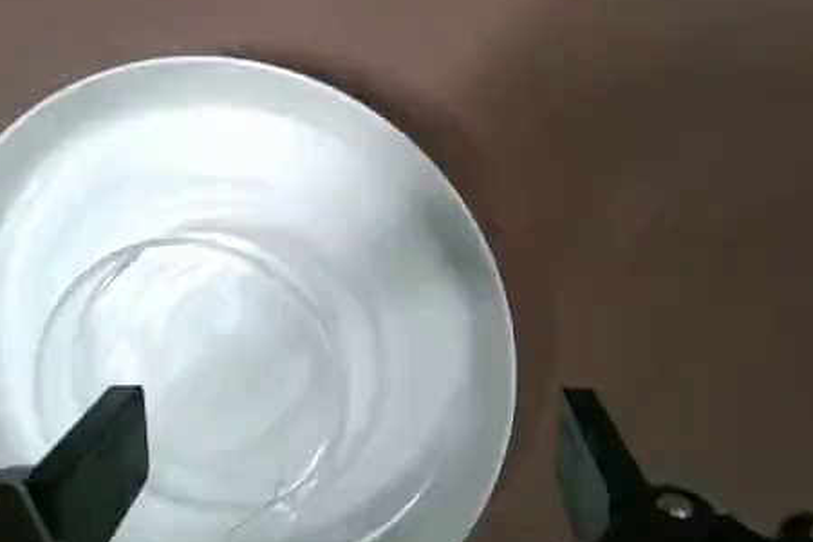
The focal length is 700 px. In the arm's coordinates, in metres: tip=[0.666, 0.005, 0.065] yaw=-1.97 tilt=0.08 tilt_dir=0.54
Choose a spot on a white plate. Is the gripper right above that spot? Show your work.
White plate: at (206, 232)
Where the gripper would land: (382, 320)
Error right in the image ≈ -0.056 m
Error up in the image ≈ 0.026 m
Image right, in the arm's axes = (cos(yaw), sin(yaw)) = (cos(-1.97), sin(-1.97)) = (-0.389, -0.921)
Image up, in the arm's axes = (-sin(yaw), cos(yaw)) = (0.921, -0.389)
Move = error right × image right + error up × image up = -0.056 × (-0.389, -0.921) + 0.026 × (0.921, -0.389) = (0.046, 0.041) m
New position = tip + move = (0.666, 0.005) + (0.046, 0.041) = (0.712, 0.046) m
Distance to move = √(0.046² + 0.041²) = 0.062 m
Lined up (within 0.02 m)? 0.062 ≥ 0.02, so no
